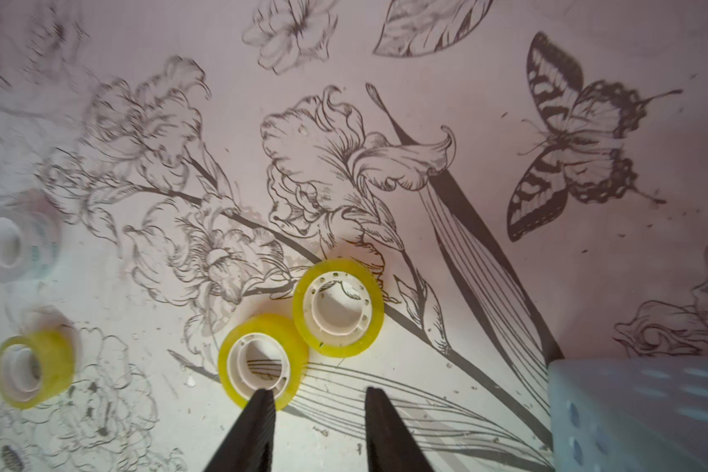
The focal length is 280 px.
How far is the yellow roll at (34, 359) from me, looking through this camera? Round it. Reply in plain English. Approximately 20 centimetres.
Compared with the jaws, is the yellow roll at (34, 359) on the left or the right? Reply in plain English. Left for the yellow roll at (34, 359).
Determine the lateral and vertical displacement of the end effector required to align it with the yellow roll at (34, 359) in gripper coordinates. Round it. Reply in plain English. You'd move 21 centimetres left and 7 centimetres down.
